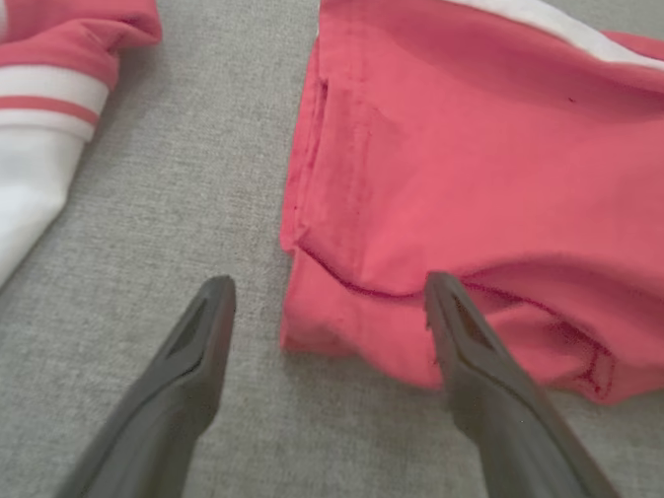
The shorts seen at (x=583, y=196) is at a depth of 141 millimetres.
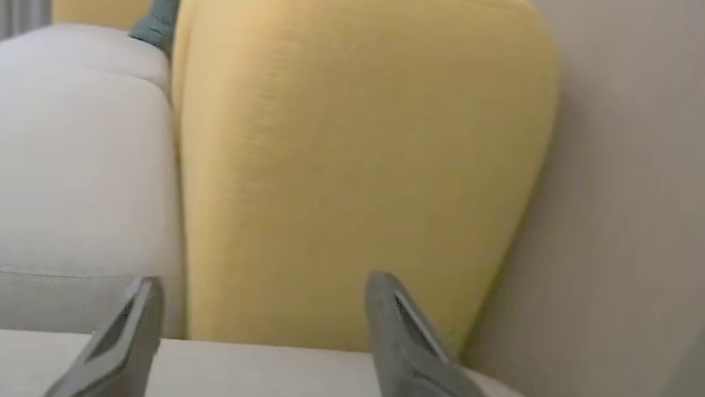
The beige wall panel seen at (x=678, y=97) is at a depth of 426 millimetres.
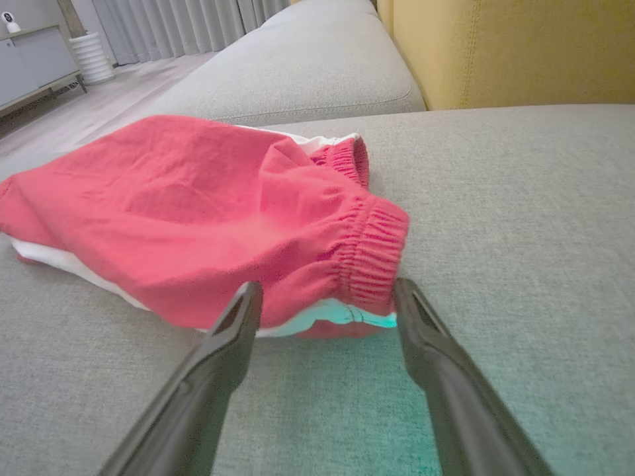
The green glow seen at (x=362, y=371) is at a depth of 135 millimetres.
